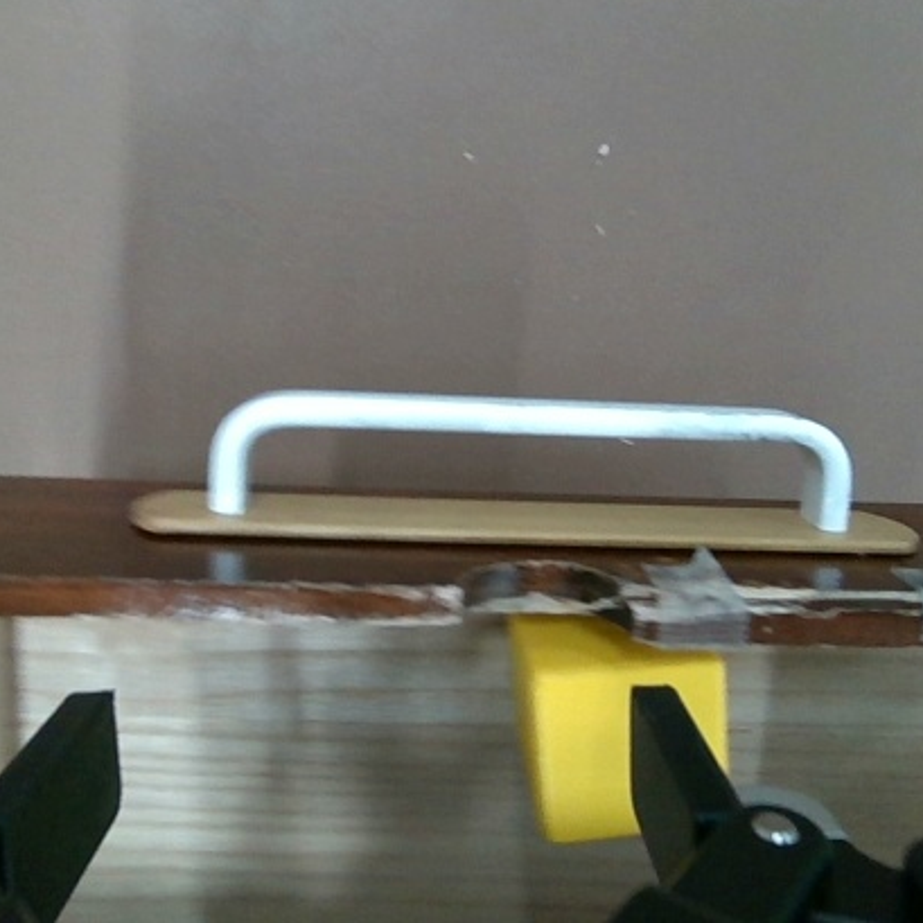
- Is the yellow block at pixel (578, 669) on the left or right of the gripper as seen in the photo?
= right
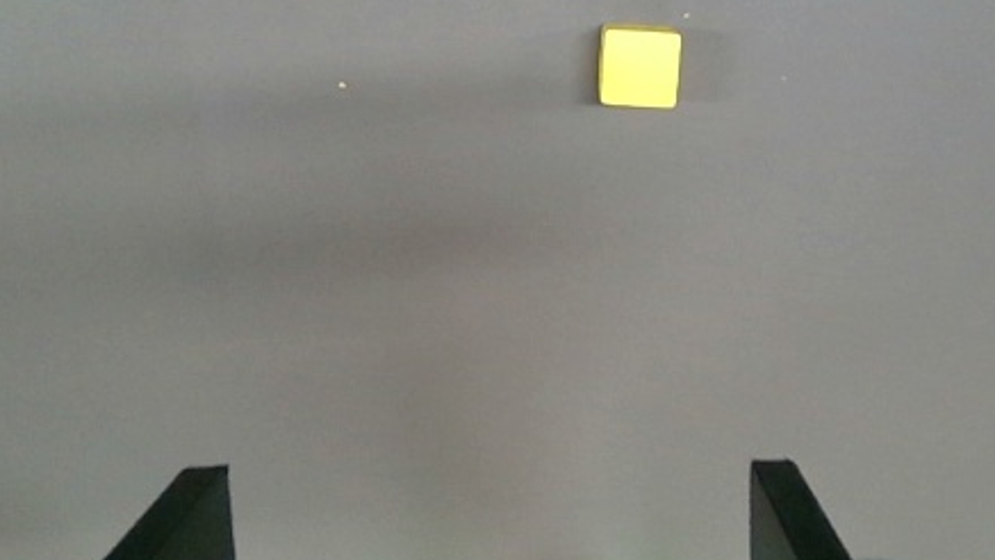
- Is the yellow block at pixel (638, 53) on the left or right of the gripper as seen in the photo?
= right
